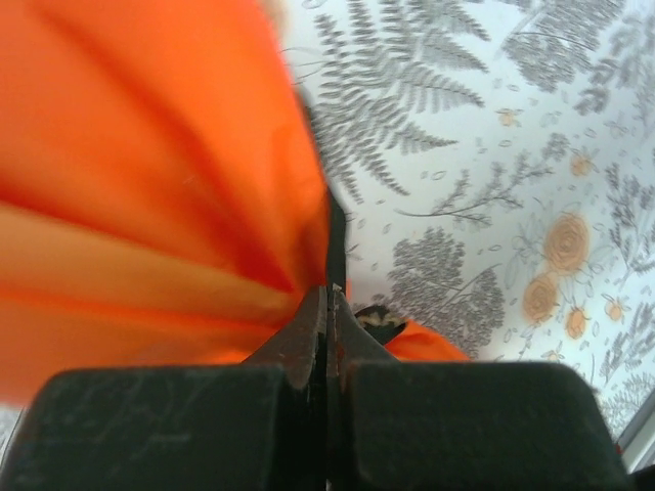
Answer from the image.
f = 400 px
Q1. What's the range from the camera to the surface at (629, 390)? I need it in inches. Leave out the unit.
A1. 11.6

Q2. How far is the surface at (101, 263) from where the picture was taken? I need it in inches. Leave out the unit.
A2. 5.0

Q3. The paper at (155, 153) is it farther from camera than the surface at (526, 251)?
A3. no

Q4. Does the surface at (158, 214) sit beyond the 4 in mark from the camera?
A4. yes

Q5. I need to know which of the surface at (366, 127) and the surface at (179, 216) is farther from the camera.
A5. surface at (366, 127)

Q6. Give the depth of the surface at (51, 239) relative to the camera. I need it in inches. Leave out the unit.
A6. 4.7

